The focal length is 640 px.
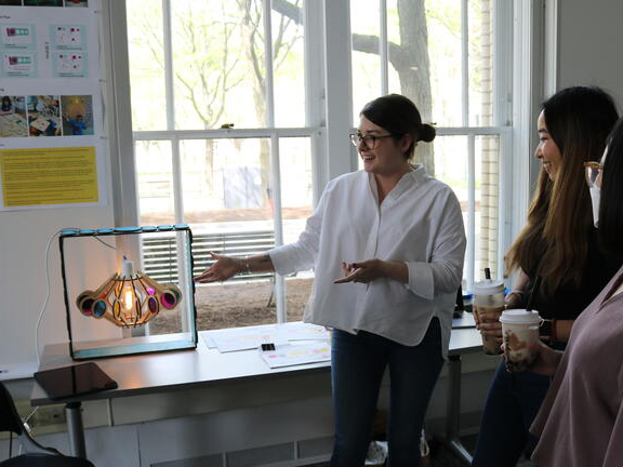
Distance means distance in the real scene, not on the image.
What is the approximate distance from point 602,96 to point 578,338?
75cm

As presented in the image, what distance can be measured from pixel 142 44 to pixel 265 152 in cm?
66

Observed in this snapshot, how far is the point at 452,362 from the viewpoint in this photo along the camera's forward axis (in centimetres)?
283

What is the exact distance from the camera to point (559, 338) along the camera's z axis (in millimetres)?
1576

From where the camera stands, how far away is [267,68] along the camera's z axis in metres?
2.74

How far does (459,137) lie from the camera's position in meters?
3.12

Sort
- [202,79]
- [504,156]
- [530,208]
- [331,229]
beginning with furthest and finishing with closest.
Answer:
[504,156], [202,79], [331,229], [530,208]

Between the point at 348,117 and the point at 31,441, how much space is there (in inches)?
69.3

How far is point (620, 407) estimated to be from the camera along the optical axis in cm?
97

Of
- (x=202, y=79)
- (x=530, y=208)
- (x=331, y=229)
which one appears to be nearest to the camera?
(x=530, y=208)

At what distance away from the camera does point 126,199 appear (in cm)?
255

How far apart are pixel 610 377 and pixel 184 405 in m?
1.64

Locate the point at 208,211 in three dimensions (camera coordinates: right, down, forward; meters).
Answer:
(-0.44, -0.10, 2.76)

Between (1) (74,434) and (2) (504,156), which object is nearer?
(1) (74,434)

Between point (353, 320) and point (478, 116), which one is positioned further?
point (478, 116)

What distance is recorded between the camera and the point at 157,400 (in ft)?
7.44

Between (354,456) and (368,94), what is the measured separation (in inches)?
64.4

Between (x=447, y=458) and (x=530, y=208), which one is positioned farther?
(x=447, y=458)

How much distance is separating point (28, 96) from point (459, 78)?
74.8 inches

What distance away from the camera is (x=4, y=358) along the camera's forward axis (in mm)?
2484

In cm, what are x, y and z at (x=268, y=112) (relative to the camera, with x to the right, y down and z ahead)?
(-19, -53, 279)

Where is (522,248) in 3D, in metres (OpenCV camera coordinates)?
(0.57, 0.04, 1.68)

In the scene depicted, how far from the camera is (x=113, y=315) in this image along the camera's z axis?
2.30m
